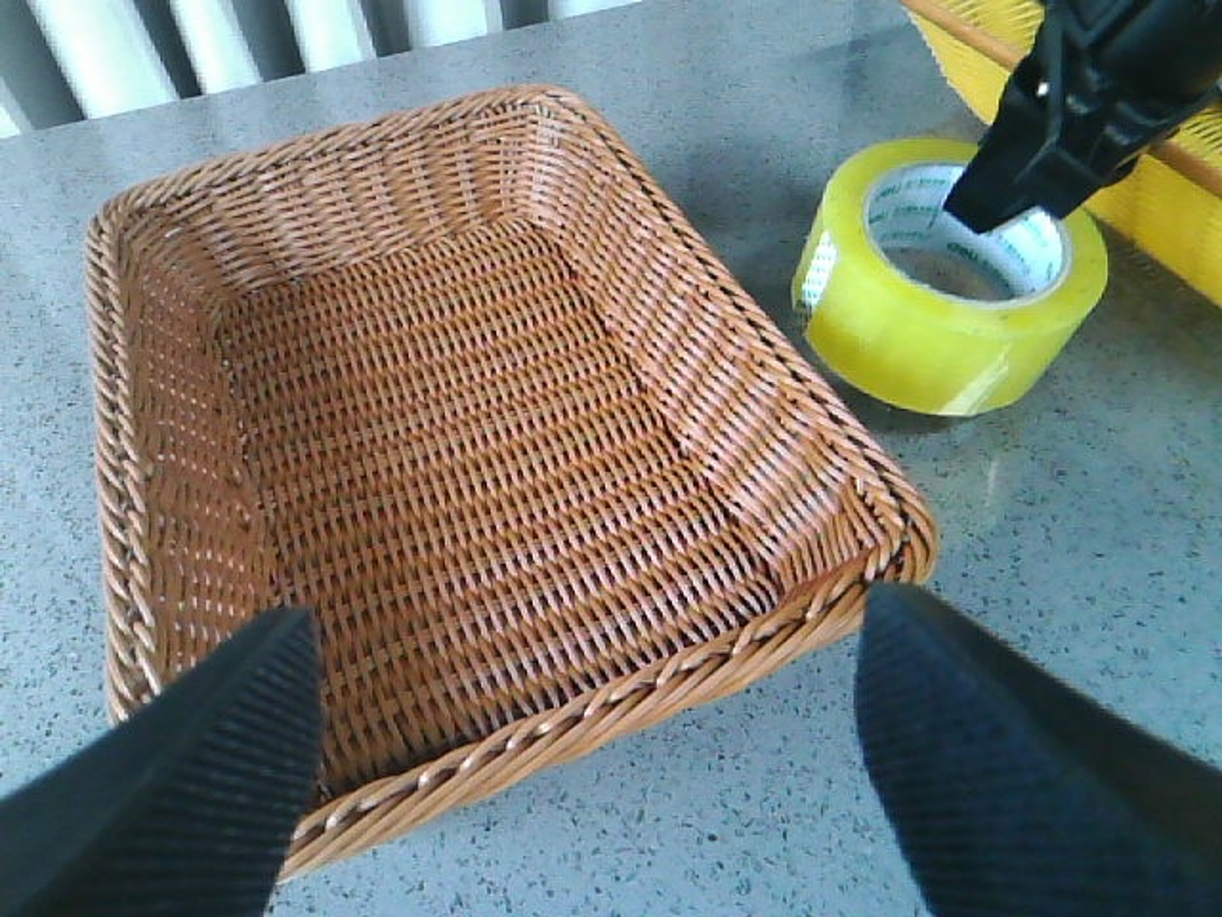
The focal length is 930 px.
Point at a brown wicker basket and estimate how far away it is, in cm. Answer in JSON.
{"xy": [440, 390], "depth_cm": 41.5}
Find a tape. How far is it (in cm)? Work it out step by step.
Pixel: (944, 319)
Edges: (820, 209), (1057, 352)
Span in the image = √((1057 − 820)² + (352 − 209)²) = 277 px
Physical span ≈ 10.8 cm
Depth = focal length × physical span ÷ span in the image = 930 × 10.8 ÷ 277 = 36.3 cm
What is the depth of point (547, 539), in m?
0.356
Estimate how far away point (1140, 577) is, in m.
0.345
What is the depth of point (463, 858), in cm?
29.3
